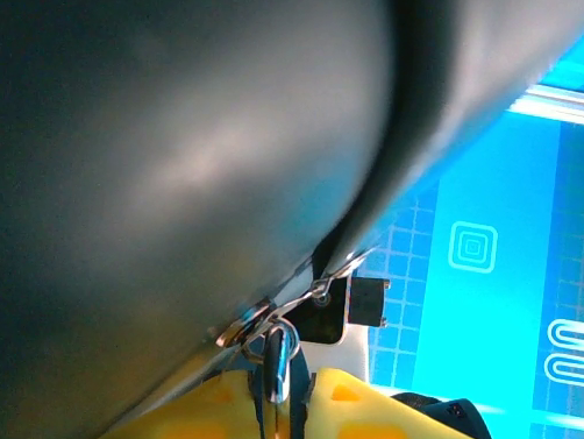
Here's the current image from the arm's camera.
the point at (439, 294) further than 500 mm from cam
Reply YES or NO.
YES
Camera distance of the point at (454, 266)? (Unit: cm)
Somewhere near 72.2 cm.
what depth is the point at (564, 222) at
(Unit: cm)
Estimated at 74.3 cm.
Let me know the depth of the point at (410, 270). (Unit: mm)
716 mm, roughly.
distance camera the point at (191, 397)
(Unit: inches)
Approximately 3.0 in.
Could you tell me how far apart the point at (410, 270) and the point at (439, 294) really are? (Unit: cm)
roughly 5.8 cm
